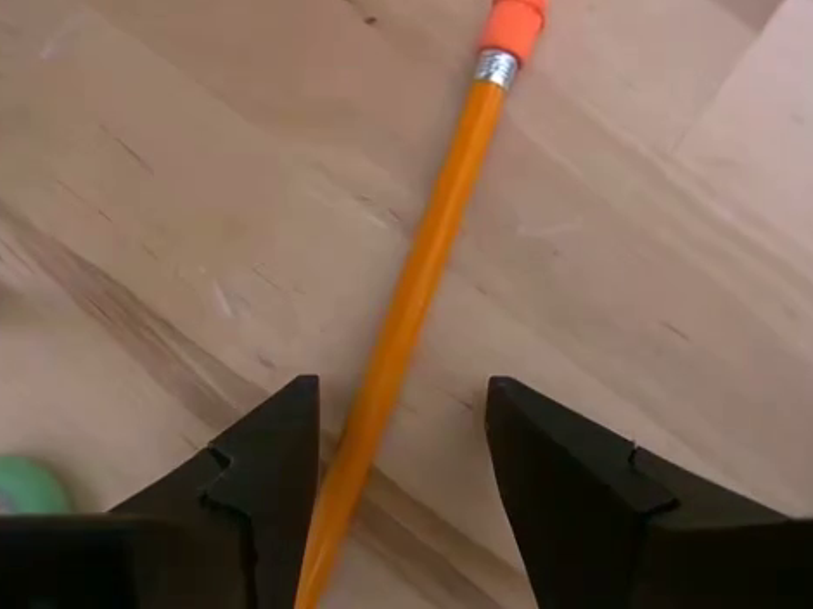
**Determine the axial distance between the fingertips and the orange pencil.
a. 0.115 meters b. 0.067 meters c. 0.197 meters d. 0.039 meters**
d.

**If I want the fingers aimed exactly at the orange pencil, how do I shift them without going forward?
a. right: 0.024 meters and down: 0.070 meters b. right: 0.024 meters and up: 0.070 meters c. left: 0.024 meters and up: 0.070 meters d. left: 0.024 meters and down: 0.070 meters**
b.

